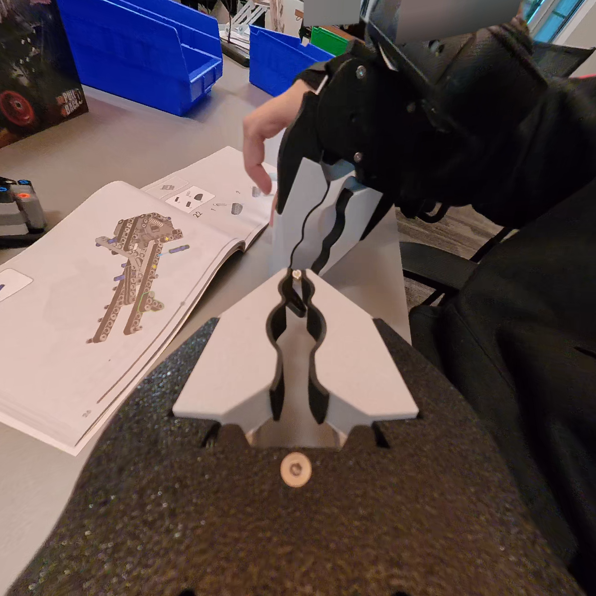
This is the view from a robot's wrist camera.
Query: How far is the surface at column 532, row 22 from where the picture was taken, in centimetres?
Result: About 323.6 centimetres
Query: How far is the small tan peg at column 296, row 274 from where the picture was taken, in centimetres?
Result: About 13.6 centimetres
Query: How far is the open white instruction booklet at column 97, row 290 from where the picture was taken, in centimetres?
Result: About 17.9 centimetres
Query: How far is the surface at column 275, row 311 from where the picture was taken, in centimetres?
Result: About 10.0 centimetres
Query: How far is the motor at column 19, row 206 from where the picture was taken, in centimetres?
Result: About 17.6 centimetres
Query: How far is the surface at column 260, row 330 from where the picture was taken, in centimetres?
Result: About 9.1 centimetres
